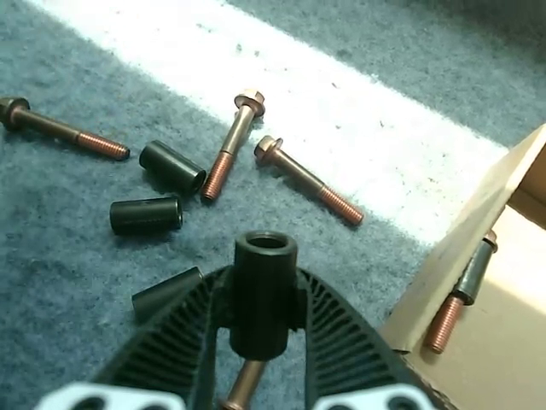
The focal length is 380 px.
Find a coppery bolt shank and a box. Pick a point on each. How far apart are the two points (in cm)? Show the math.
Coppery bolt shank: at (268, 151), depth: about 22.3 cm
Box: at (491, 365), depth: about 20.2 cm
Gap in the image plane: about 16.4 cm
Depth gap = 22.3 - 20.2 = 2.1 cm
Total distance = sqrt(gap in the image plane^2 + depth gap^2) = sqrt(16.4^2 + 2.1^2) = 16.5 cm
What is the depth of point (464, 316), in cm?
21.0
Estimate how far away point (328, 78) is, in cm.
26.8
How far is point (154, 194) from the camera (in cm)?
22.0
